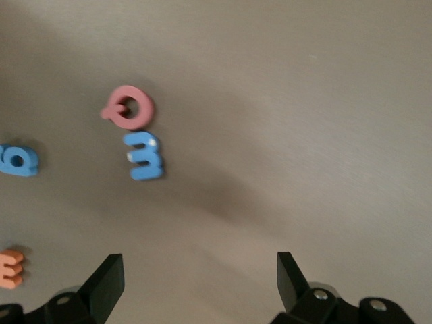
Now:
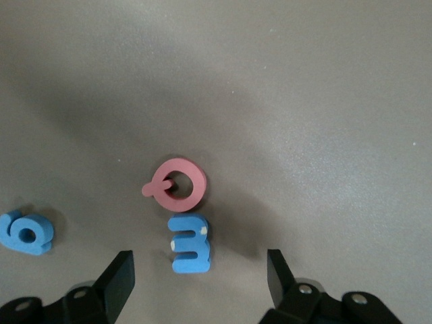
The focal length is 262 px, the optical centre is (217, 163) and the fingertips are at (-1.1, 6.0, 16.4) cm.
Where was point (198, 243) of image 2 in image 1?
[149, 153]
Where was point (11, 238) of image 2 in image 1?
[4, 164]
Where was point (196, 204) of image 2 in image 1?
[144, 122]
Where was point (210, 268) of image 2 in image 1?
[162, 175]
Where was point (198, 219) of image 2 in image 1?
[147, 133]
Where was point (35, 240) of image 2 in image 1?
[23, 164]
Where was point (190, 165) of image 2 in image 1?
[137, 90]
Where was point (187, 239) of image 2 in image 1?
[140, 151]
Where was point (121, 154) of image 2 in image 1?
[84, 89]
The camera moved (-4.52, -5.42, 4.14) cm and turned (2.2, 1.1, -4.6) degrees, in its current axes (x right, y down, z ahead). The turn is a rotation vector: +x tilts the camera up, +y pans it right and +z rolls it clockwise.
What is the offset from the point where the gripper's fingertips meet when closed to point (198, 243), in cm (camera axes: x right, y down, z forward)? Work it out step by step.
In image 1: (149, 153)
Lens distortion: small
With the camera's turn undone = (149, 153) rotated by (-2.2, -1.1, 4.6) degrees = (144, 157)
Shift in y = 157 − 243 = -86 px
Pixels from centre = 157 − 163 = -6 px
Depth = (focal length × move down − pixels from centre × move ahead) / shift = (262 × (-5.42) − (-6) × 4.14) / (-86) = (-1420.04 − (-24.84)) / (-86) = -1395.2 / (-86) = 16.2 cm
Right of the camera = (x − centre x) × depth / focal length = (198 − 217) × 16.2 / 262 = -1.2 cm
Down from the camera = (y − centre y) × depth / focal length = (243 − 163) × 16.2 / 262 = 4.9 cm
Offset = (right, down, depth) − fingertips = (-1.2, 4.9, 16.2) − (-1.1, 6.0, 16.4) = (-0.1, -1.1, -0.2) cm
Between the fingers? yes
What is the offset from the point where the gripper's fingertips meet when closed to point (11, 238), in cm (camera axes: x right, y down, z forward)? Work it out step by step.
In image 1: (4, 164)
Lens distortion: small
With the camera's turn undone = (4, 164) rotated by (-2.2, -1.1, 4.6) degrees = (-4, 157)
Shift in y = 157 − 238 = -81 px
Pixels from centre = 157 − 163 = -6 px
Depth = (focal length × move down − pixels from centre × move ahead) / shift = (262 × (-5.42) − (-6) × 4.14) / (-81) = (-1420.04 − (-24.84)) / (-81) = -1395.2 / (-81) = 17.2 cm
Right of the camera ≈ -13.7 cm
Down from the camera ≈ 5.1 cm
Offset = (right, down, depth) − fingertips = (-13.7, 5.1, 17.2) − (-1.1, 6.0, 16.4) = (-12.6, -0.9, 0.8) cm
Between the fingers? no
